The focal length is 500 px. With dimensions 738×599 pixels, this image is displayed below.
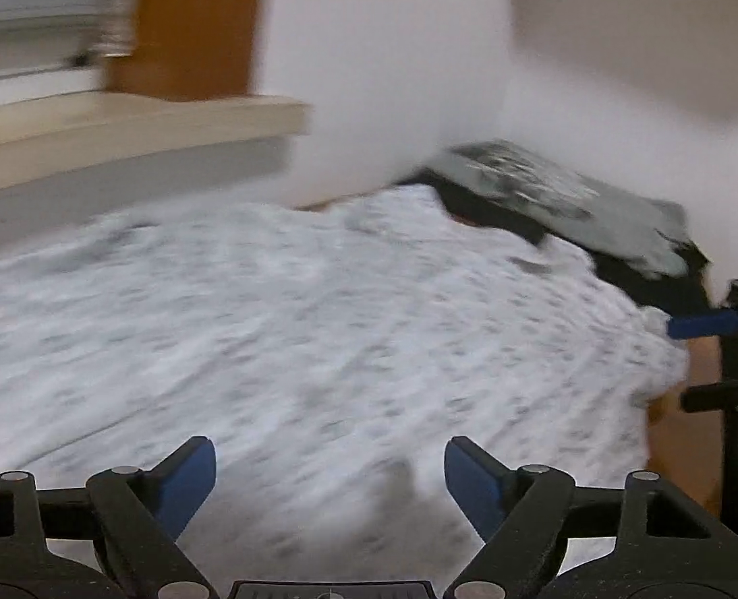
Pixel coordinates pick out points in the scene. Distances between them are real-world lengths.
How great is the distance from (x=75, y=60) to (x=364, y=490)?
0.383 metres

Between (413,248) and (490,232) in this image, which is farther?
(490,232)

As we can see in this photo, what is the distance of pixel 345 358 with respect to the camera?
27.5 centimetres

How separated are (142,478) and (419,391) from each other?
181 mm

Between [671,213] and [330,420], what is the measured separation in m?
0.686

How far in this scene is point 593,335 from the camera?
1.179 ft

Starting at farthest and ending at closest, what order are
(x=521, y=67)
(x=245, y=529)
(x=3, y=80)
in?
(x=521, y=67) > (x=3, y=80) > (x=245, y=529)

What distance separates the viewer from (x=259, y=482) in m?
0.190

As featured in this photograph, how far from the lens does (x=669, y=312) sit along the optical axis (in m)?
0.443

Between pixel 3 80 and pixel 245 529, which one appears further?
pixel 3 80

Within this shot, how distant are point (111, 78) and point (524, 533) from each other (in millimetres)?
413

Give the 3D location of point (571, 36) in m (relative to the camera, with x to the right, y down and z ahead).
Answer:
(0.341, -0.439, 0.719)

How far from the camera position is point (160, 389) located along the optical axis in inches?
8.74

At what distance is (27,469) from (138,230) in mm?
206

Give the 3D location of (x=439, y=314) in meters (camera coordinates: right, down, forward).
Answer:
(0.047, 0.010, 0.339)

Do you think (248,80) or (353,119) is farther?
(353,119)

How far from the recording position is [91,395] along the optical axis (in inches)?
8.05

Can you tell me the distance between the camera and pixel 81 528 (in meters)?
0.083

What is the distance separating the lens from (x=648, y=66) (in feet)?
2.192

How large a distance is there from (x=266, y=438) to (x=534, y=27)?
81.7 cm

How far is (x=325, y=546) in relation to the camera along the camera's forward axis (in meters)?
0.170

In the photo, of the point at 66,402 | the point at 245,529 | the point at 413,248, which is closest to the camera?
the point at 245,529

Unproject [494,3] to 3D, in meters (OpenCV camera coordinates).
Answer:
(0.191, -0.439, 0.644)
